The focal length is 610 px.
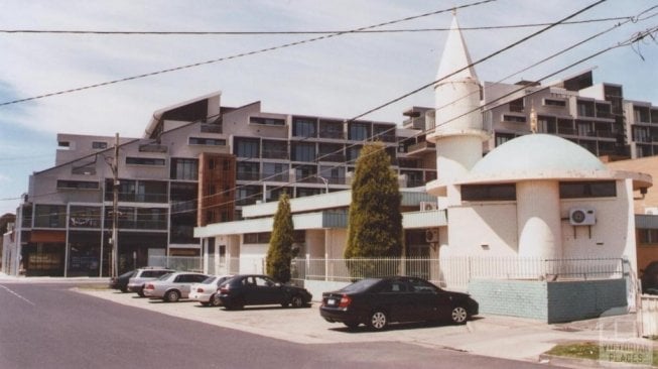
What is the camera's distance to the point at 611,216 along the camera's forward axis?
885 inches

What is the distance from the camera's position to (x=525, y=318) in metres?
19.3

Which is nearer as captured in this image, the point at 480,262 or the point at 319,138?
the point at 480,262

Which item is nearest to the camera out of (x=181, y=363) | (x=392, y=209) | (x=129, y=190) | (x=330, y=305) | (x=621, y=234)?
(x=181, y=363)

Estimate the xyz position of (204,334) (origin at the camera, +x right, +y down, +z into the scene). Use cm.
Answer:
(-340, 407, 1672)

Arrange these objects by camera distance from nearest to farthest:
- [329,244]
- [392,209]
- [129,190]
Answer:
[392,209] < [329,244] < [129,190]

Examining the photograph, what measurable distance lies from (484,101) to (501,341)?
64646mm

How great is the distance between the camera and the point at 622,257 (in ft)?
72.3

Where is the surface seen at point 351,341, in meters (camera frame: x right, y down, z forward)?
(0.56, 3.99, 15.63)

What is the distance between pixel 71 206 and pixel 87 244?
179 inches

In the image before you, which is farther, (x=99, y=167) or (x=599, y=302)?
(x=99, y=167)

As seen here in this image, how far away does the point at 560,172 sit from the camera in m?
21.8

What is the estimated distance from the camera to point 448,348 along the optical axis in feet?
47.9

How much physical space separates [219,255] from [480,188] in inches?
1151

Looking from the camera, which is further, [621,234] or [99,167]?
[99,167]

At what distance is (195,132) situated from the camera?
74.4 m

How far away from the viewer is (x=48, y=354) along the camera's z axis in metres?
12.3

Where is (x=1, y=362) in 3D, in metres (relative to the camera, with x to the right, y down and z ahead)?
(-6.00, 3.26, 11.27)

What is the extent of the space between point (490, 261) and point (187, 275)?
1591 cm

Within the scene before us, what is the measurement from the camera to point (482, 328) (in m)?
18.1

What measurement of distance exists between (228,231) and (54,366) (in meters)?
33.8

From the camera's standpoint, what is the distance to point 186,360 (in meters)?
11.8

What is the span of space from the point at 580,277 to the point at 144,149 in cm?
5877
